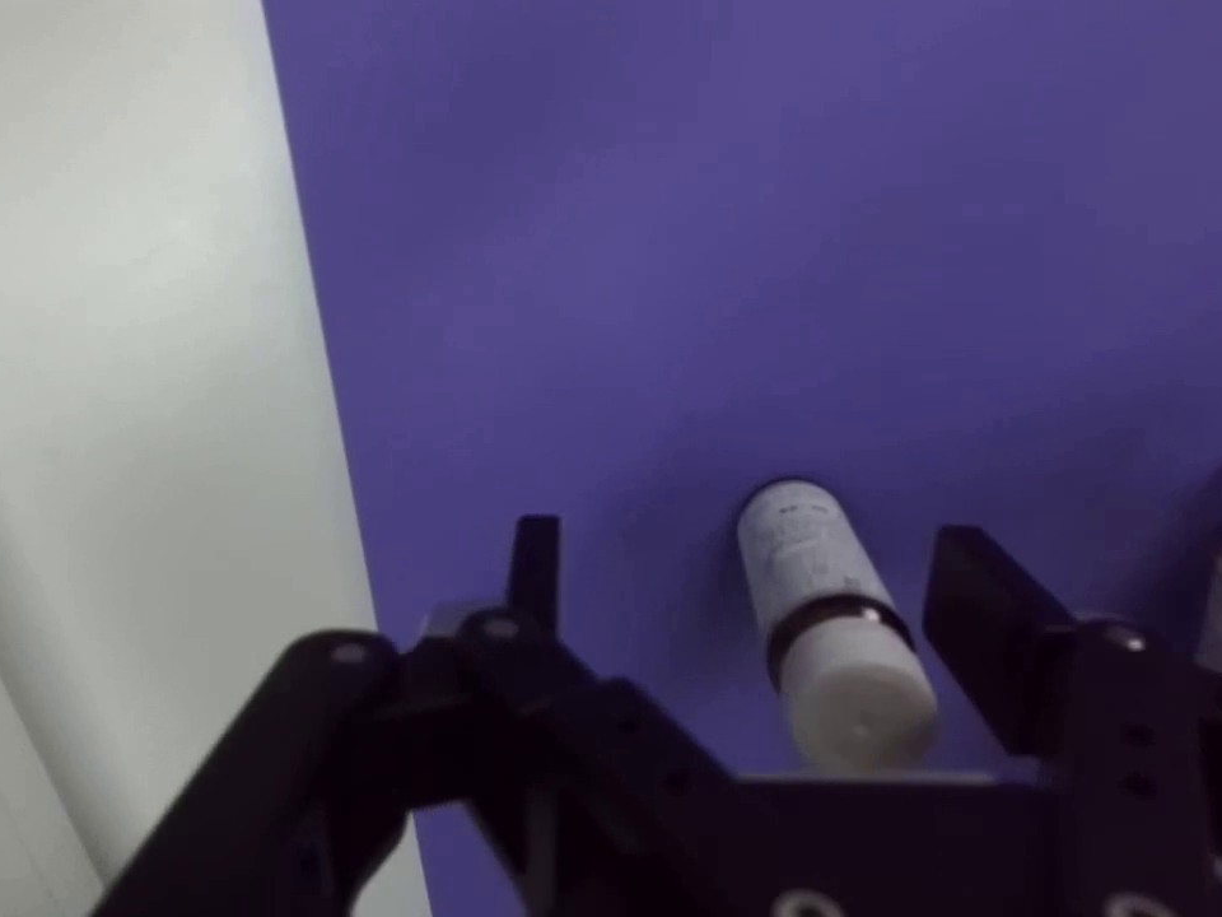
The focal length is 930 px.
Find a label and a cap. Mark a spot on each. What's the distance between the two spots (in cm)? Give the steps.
Label: at (808, 555), depth ≈ 16.7 cm
Cap: at (862, 708), depth ≈ 13.6 cm
Gap in the image plane ≈ 1.9 cm
Depth gap = 16.7 - 13.6 = 3.1 cm
Straight-line distance = sqrt(gap in the image plane^2 + depth gap^2) = sqrt(1.9^2 + 3.1^2) = 3.6 cm
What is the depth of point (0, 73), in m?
0.19
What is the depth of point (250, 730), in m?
0.10
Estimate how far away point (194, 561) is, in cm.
22.8
